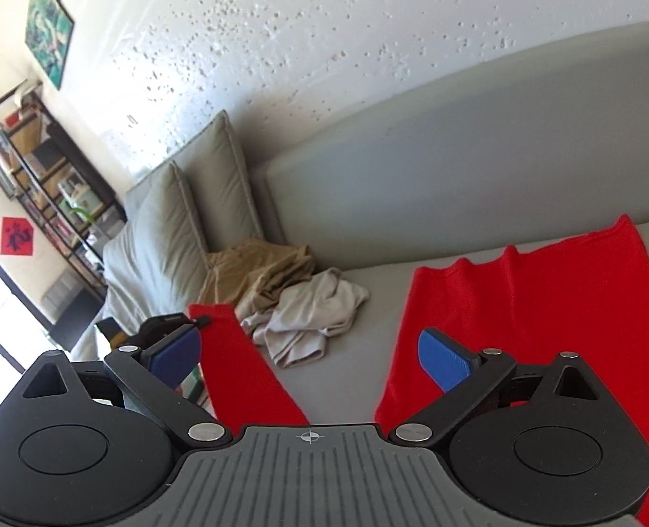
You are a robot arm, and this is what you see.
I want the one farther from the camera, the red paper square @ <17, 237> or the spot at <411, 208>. The red paper square @ <17, 237>.
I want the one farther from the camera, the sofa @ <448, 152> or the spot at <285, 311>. The spot at <285, 311>.
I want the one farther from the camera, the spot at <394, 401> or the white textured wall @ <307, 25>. The white textured wall @ <307, 25>.
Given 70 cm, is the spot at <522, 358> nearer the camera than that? Yep.
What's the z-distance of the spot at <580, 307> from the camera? 32.6 cm.
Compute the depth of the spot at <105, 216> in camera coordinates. 165.0 cm.
